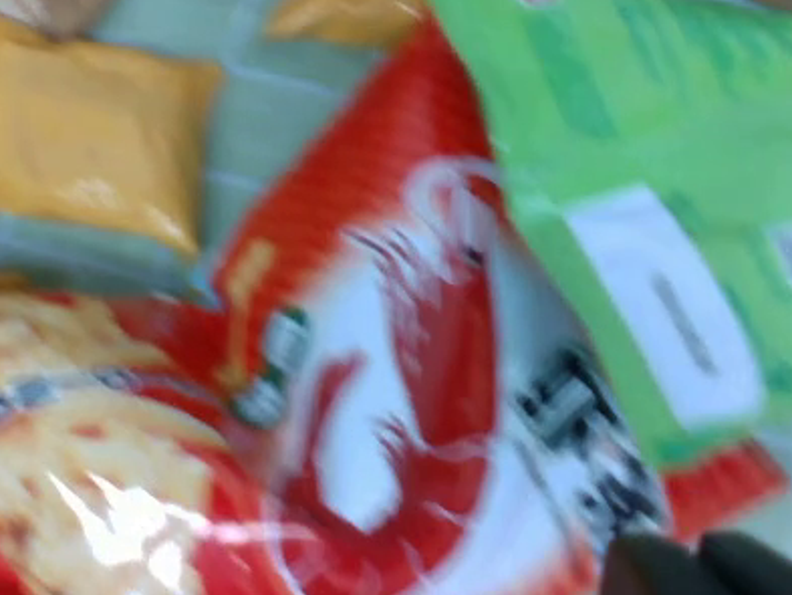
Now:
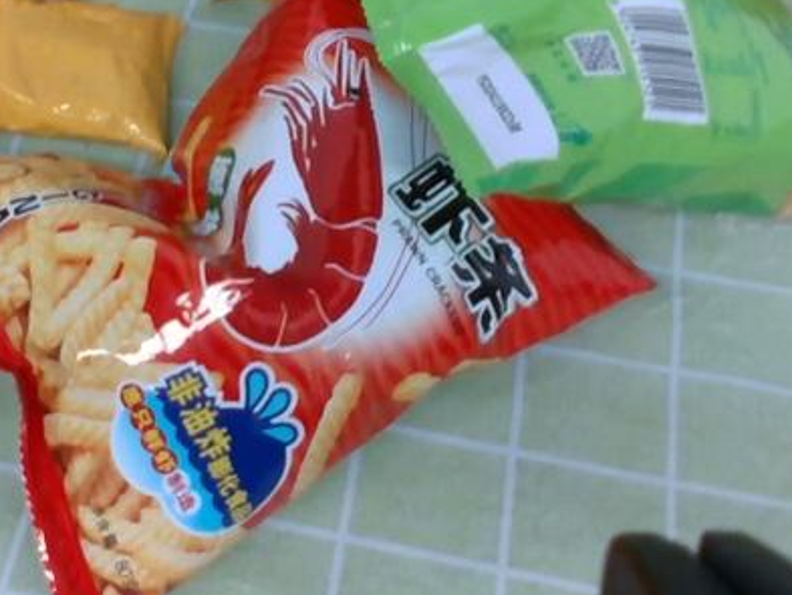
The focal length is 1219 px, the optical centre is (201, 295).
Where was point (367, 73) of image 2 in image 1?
[490, 229]
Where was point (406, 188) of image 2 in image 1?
[528, 392]
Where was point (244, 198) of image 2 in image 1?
[321, 397]
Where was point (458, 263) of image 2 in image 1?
[585, 489]
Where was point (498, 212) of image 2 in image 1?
hidden
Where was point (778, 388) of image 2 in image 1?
out of view
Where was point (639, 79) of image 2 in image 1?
out of view
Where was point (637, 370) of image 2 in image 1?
hidden
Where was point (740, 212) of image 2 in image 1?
out of view
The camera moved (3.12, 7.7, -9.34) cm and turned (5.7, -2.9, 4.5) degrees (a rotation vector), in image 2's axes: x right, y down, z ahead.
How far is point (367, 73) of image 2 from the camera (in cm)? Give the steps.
Match in image 1: (490, 229)
Lens distortion: small
With the camera's turn undone = (490, 229) rotated by (-5.7, 2.9, -4.5) degrees = (554, 325)
Disparity in y = 325 - 73 = 252 px
Pixels from centre = 325 - 295 = 30 px
Depth = (focal length × move down - pixels from centre × move ahead) / disparity = (1219 × 7.7 - 30 × (-9.34)) / 252 = (9386.3 - (-280.2)) / 252 = 9666.5 / 252 = 38.4 cm
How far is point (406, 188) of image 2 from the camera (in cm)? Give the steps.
Match in image 1: (528, 392)
Lens distortion: small
With the camera's turn undone = (528, 392) rotated by (-5.7, 2.9, -4.5) degrees = (611, 488)
Disparity in y = 488 - 188 = 300 px
Pixels from centre = 488 - 295 = 193 px
Depth = (focal length × move down - pixels from centre × move ahead) / disparity = (1219 × 7.7 - 193 × (-9.34)) / 300 = (9386.3 - (-1802.62)) / 300 = 11188.92 / 300 = 37.3 cm
